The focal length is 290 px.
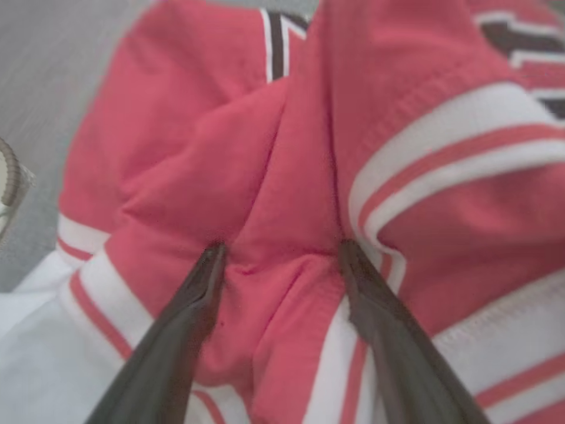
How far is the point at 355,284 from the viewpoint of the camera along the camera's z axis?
0.267ft

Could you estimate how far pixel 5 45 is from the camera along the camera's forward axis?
0.533 metres

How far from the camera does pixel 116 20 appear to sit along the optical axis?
1.897 feet

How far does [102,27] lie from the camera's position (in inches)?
22.42

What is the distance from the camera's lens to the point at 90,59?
548 millimetres

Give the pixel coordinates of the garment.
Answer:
(281,165)

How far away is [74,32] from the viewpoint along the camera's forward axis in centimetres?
55.9
